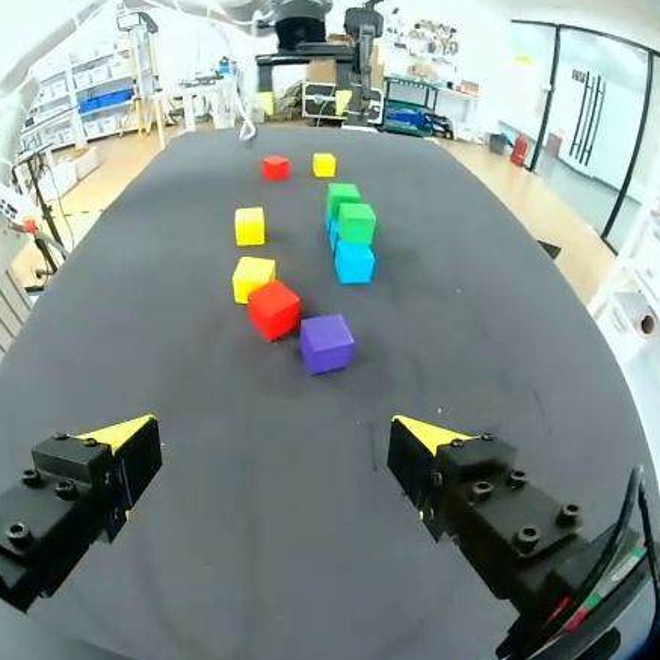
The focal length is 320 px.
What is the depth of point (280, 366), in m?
0.236
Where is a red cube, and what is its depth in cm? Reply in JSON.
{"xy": [274, 305], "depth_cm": 23.8}
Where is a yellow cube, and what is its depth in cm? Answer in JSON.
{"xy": [254, 274], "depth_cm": 26.4}
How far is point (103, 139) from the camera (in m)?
3.606
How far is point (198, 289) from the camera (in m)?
0.295
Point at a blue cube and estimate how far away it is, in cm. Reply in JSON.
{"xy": [355, 260], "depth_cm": 28.5}
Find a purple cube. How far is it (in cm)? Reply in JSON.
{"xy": [325, 336], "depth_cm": 21.9}
